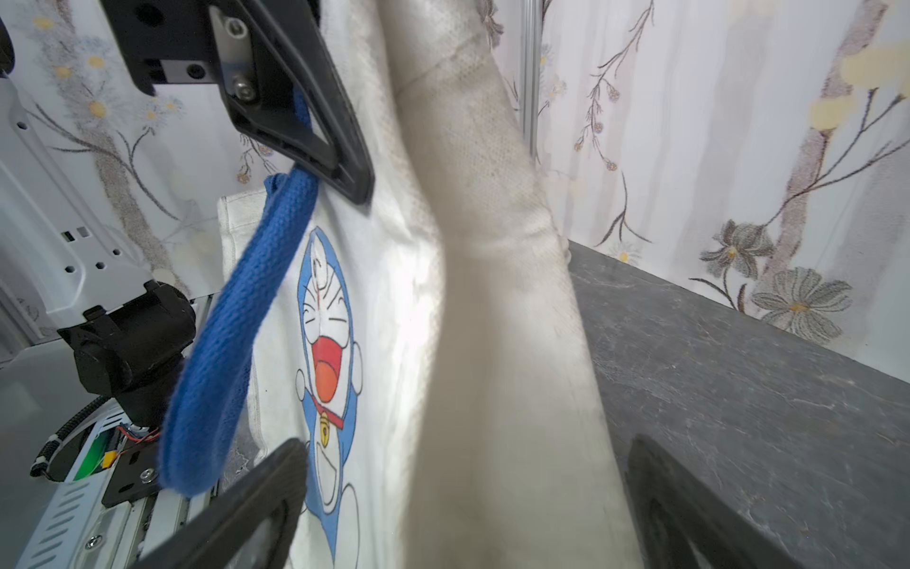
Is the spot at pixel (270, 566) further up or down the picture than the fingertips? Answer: down
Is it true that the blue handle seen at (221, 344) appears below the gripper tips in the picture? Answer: no
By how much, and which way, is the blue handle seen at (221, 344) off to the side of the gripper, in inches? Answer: left by 3.3 in
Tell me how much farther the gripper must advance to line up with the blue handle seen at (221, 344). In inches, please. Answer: 1.0 in
